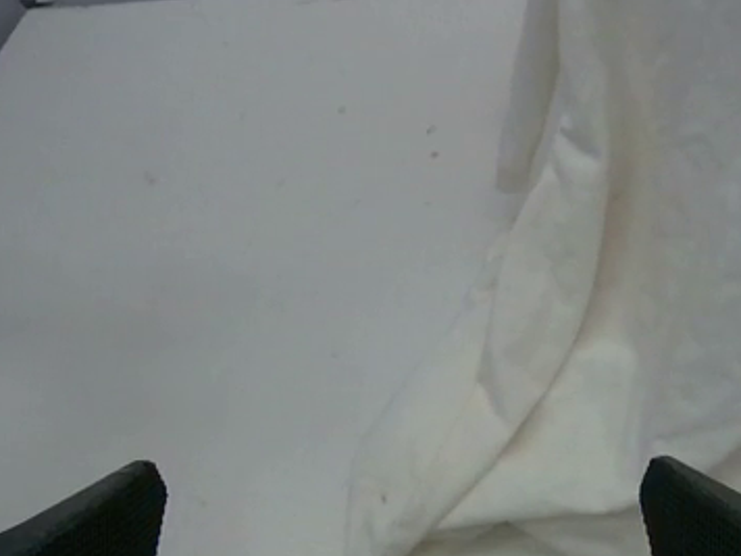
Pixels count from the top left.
The off-center distance of the t-shirt seen at x=727, y=225 from the gripper centerline is 13.7 centimeters right.
Only counting the approach direction, the t-shirt seen at x=727, y=225 is forward of the fingertip plane by 18.7 centimeters.
